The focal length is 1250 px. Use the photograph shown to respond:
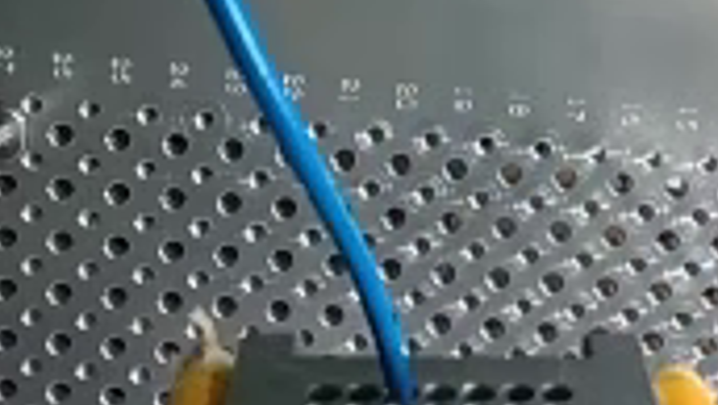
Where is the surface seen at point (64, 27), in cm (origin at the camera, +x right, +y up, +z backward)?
(-10.1, 6.0, -44.0)

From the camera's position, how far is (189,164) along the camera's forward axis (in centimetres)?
45.2

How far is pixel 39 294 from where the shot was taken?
46.8cm

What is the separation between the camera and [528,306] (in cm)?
46.4

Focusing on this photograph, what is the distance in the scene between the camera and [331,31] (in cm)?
43.6

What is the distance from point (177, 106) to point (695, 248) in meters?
0.193

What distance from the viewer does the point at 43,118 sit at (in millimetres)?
449

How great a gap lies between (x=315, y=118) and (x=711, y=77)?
0.140 m

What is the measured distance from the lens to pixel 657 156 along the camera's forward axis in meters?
0.446

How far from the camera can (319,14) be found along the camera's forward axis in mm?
435

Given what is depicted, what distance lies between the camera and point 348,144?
44.7 cm

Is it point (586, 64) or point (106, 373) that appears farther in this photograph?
point (106, 373)

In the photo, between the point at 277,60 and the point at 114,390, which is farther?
the point at 114,390

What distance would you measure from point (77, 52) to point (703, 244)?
0.765ft

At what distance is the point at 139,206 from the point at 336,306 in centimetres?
8.0

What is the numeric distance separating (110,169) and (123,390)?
0.284 feet

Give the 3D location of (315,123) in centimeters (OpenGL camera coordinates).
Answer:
(-1.5, 2.8, -44.6)

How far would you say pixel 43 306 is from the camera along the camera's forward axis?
46.9cm

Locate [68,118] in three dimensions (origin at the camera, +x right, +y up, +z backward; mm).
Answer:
(-102, 29, -449)

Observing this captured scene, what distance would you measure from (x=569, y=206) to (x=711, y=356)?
0.266 ft
